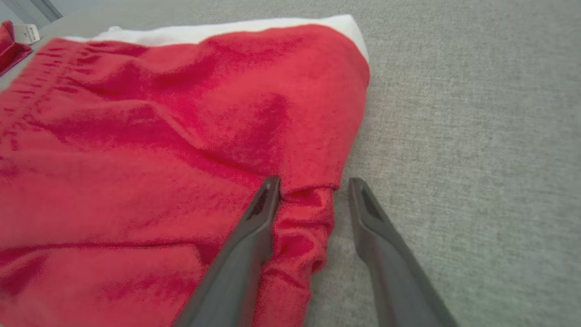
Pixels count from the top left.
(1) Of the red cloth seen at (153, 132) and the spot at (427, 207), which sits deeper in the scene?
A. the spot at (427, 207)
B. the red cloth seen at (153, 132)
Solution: B
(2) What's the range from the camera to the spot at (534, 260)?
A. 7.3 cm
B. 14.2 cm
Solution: A
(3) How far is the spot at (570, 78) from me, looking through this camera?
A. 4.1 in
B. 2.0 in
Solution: A
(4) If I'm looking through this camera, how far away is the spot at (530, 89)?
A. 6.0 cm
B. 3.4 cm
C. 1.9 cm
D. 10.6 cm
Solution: D
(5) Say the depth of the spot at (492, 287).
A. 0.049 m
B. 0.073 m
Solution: B
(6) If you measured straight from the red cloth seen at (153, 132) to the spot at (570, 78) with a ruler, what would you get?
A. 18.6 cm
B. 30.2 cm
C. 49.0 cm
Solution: A
